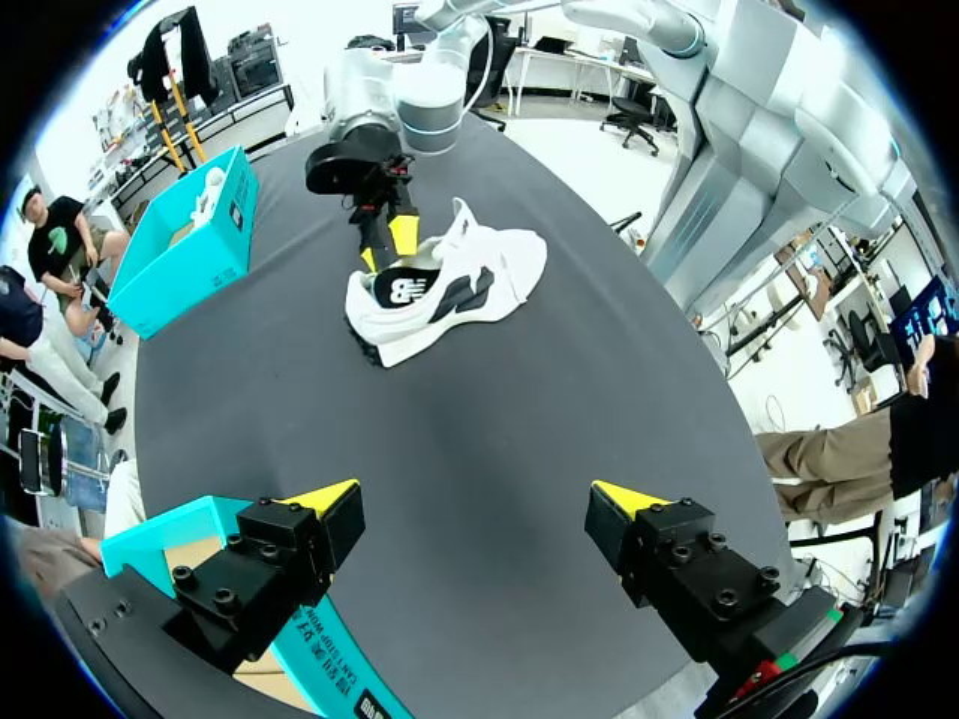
Is the insole too wide for gripper fingers that max out at 3 centimetres?
(A) Yes
(B) No
-> (A)
What 3D move in camera directions (left/right, up/down, forward/back) takes the insole at column 397, row 285 to the position of the white shoe at column 474, row 273?
(A) right 9 centimetres, up 2 centimetres, forward 2 centimetres
(B) left 9 centimetres, up 2 centimetres, forward 2 centimetres
-> (A)
